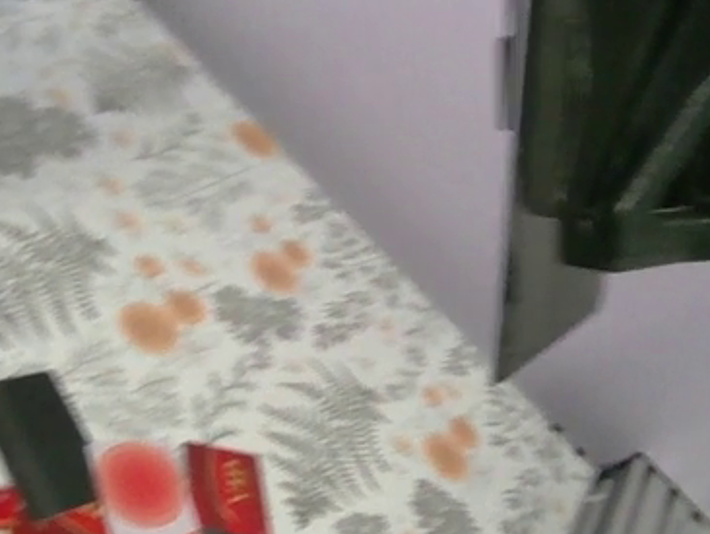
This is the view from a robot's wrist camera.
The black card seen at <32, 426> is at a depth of 18.0 inches.
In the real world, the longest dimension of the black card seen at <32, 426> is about 3.1 inches.
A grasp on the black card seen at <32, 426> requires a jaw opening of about 1.8 inches.
